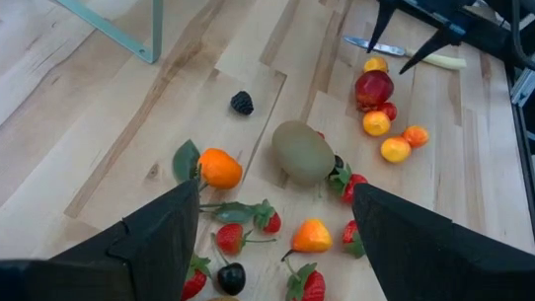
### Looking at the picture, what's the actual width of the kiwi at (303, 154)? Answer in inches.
~2.0 in

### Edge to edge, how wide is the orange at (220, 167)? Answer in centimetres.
~4.1 cm

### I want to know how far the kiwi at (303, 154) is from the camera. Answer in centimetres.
~31.7 cm

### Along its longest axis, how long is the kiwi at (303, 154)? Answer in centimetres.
~7.1 cm

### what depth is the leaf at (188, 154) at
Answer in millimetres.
~321 mm

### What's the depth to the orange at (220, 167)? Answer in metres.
~0.287 m

